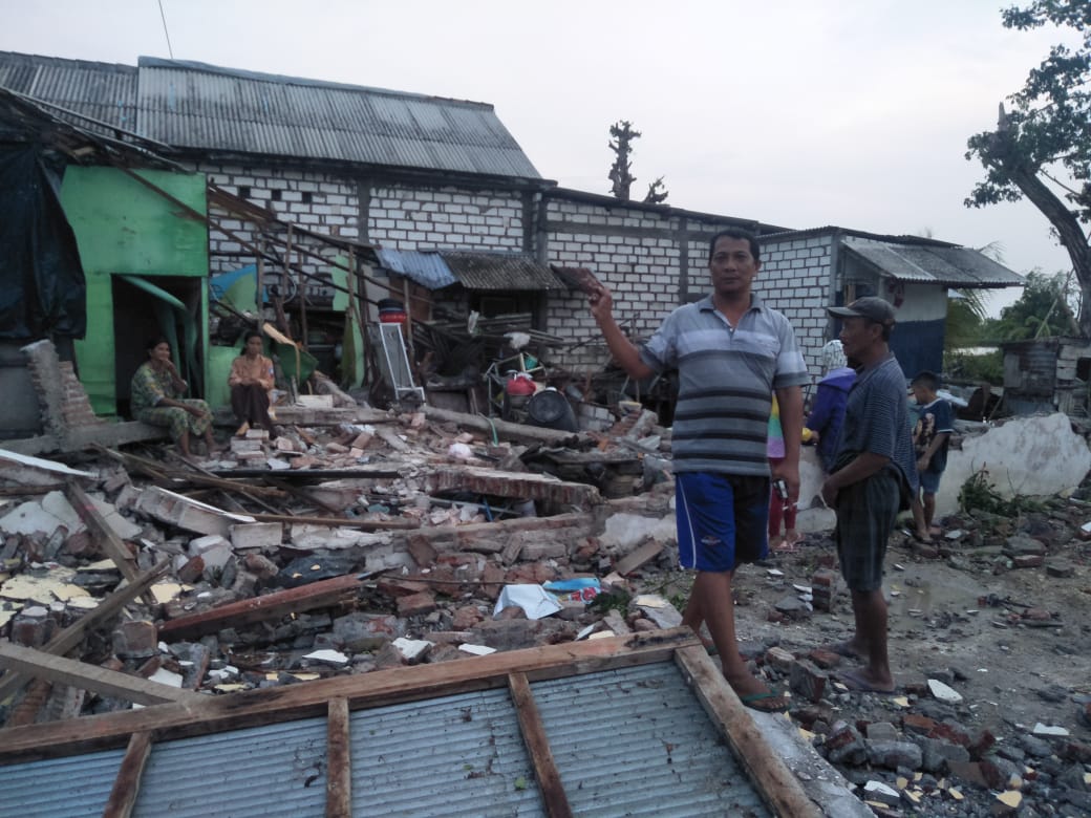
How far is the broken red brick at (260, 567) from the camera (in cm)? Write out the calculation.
Edge pixels: (242, 557), (276, 573)
Physical span: about 25.6 cm
Span in pixels = sqrt((276 - 242)^2 + (573 - 557)^2) = 38 px
Focal length: about 760 px
Distance = focal length * physical span / span in pixels = 760 * 25.6 / 38 = 512.0 cm
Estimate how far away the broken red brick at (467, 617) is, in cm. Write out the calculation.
Edge pixels: (450, 618), (484, 618)
Physical span: about 19.8 cm
Span in pixels = 484 - 450 = 34 px
Distance = focal length * physical span / span in pixels = 760 * 19.8 / 34 = 442.6 cm
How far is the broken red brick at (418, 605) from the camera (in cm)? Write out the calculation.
Edge pixels: (396, 608), (435, 600)
Physical span: about 24.9 cm
Span in pixels = sqrt((435 - 396)^2 + (608 - 600)^2) = 40 px
Distance = focal length * physical span / span in pixels = 760 * 24.9 / 40 = 473.1 cm
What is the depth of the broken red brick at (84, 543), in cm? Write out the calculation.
Edge pixels: (60, 554), (102, 554)
Physical span: about 28.7 cm
Span in pixels = 102 - 60 = 42 px
Distance = focal length * physical span / span in pixels = 760 * 28.7 / 42 = 519.3 cm
